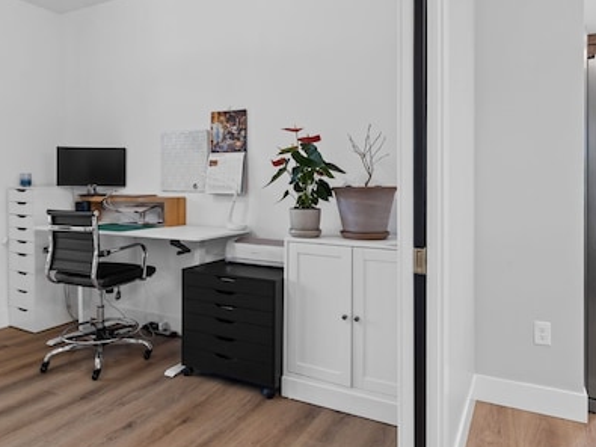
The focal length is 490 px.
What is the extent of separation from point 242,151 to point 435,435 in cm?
228

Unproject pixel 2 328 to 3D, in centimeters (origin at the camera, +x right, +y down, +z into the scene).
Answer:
(-228, 80, 375)

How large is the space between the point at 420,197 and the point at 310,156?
1.14 meters

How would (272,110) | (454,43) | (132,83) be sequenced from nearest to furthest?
1. (454,43)
2. (272,110)
3. (132,83)

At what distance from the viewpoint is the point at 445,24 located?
1.50 m

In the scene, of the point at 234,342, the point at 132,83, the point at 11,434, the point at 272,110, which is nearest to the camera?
the point at 11,434

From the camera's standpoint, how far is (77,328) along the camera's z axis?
12.2 ft

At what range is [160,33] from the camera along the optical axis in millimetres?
3695

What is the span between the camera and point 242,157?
3.33 metres

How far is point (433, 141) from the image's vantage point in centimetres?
149

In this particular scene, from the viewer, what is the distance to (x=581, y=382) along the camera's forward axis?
2.35m

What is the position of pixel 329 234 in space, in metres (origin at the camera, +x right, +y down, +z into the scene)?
(0.18, 0.06, 2.91)

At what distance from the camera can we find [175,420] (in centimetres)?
233

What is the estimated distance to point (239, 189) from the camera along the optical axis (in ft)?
10.9

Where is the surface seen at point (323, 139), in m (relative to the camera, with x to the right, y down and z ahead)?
(0.16, -0.52, 3.05)

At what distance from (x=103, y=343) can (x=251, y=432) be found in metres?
1.25

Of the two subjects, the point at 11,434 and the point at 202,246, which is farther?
the point at 202,246

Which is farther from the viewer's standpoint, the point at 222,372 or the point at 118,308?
the point at 118,308

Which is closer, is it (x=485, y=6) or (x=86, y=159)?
(x=485, y=6)

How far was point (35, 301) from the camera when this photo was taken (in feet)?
11.9

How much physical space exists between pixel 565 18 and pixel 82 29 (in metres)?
3.60

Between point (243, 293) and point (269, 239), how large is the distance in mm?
680

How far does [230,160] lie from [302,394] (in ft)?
5.30
